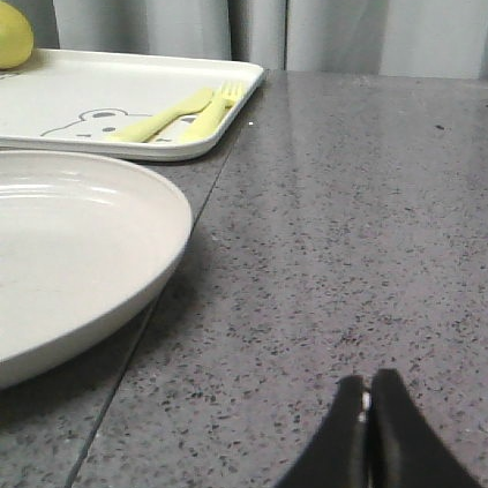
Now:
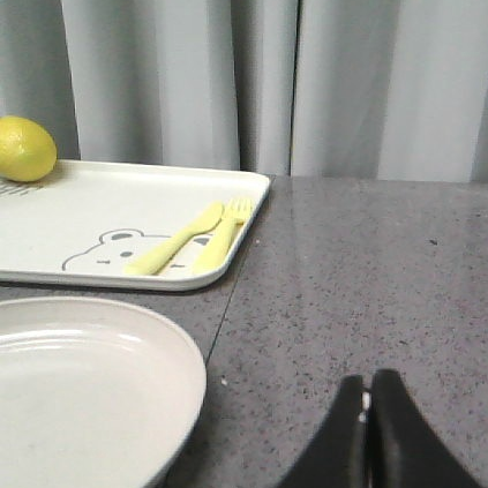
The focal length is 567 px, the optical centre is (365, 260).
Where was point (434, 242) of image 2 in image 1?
[441, 128]
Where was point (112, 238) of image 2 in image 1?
[94, 116]
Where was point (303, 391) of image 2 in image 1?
[301, 248]
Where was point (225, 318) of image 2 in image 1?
[216, 186]
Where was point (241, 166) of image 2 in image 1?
[233, 59]
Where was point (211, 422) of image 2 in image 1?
[200, 272]
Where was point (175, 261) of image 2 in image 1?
[161, 136]
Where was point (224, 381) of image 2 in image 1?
[214, 237]
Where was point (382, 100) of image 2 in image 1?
out of view
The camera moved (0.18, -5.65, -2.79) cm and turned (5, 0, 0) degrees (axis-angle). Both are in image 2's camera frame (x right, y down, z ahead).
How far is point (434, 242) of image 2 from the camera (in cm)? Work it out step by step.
Match in image 1: (441, 128)
Lens distortion: small
Without the rotation = (441, 128) rotated by (-5, 0, 0) degrees = (440, 179)
Disparity in y = 179 − 242 = -63 px
Pixels from centre = 179 − 260 = -81 px
Depth = (focal length × move down − pixels from centre × move ahead) / disparity = (567 × (-5.65) − (-81) × (-2.79)) / (-63) = (-3203.55 − 225.99) / (-63) = -3429.54 / (-63) = 54.4 cm
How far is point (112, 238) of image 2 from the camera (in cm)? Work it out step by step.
Match in image 1: (94, 116)
Lens distortion: small
Without the rotation = (94, 116) rotated by (-5, 0, 0) degrees = (99, 168)
Disparity in y = 168 − 238 = -70 px
Pixels from centre = 168 − 260 = -92 px
Depth = (focal length × move down − pixels from centre × move ahead) / disparity = (567 × (-5.65) − (-92) × (-2.79)) / (-70) = (-3203.55 − 256.68) / (-70) = -3460.23 / (-70) = 49.4 cm
